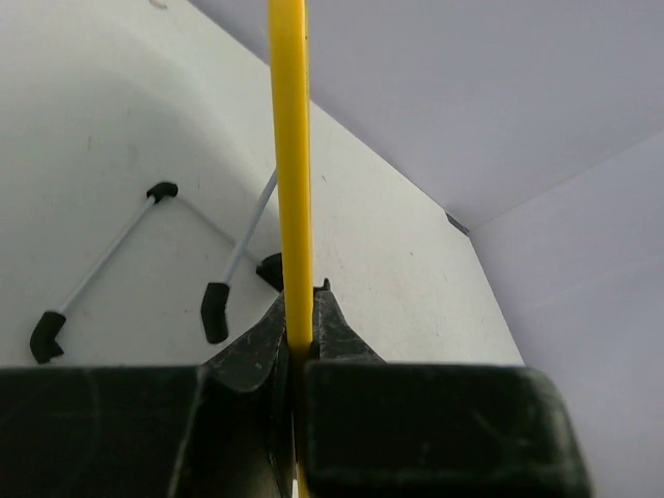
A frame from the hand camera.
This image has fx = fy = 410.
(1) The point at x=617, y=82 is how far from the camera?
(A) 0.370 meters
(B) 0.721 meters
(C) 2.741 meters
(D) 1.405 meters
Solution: (B)
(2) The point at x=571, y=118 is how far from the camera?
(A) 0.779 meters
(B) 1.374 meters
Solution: (A)
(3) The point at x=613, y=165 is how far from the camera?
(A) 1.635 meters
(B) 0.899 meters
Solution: (B)
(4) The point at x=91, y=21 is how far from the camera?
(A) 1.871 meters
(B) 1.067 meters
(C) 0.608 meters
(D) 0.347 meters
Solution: (D)
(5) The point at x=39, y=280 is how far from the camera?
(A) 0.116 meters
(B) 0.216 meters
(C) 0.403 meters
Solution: (B)
